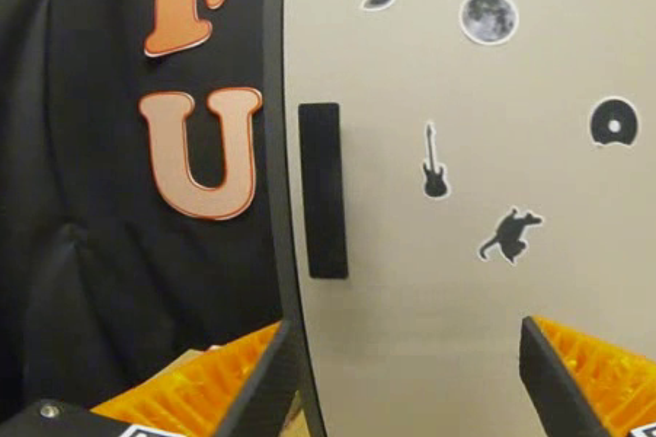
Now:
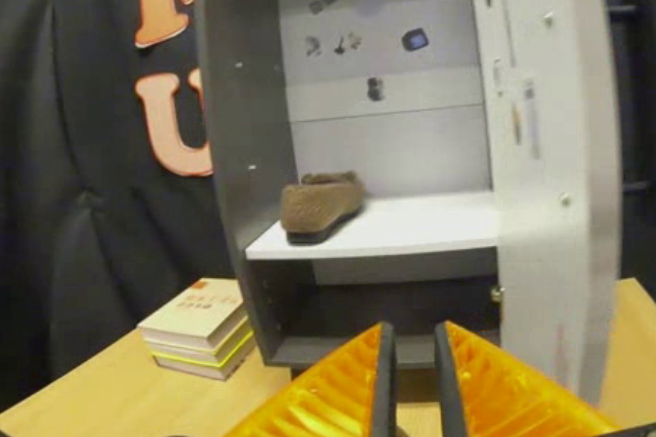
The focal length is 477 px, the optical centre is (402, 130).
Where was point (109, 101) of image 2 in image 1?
[107, 118]
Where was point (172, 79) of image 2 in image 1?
[186, 99]
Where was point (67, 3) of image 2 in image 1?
out of view
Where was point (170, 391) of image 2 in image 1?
out of view
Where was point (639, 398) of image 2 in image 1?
out of view
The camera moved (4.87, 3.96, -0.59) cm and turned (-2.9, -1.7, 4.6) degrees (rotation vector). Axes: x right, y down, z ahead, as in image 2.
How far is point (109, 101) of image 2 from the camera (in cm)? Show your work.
In image 1: (107, 118)
Lens distortion: too large to triangulate
Estimated depth: about 105.0 cm
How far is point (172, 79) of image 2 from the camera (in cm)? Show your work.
In image 1: (186, 99)
Lens distortion: too large to triangulate
Estimated depth: about 101.6 cm
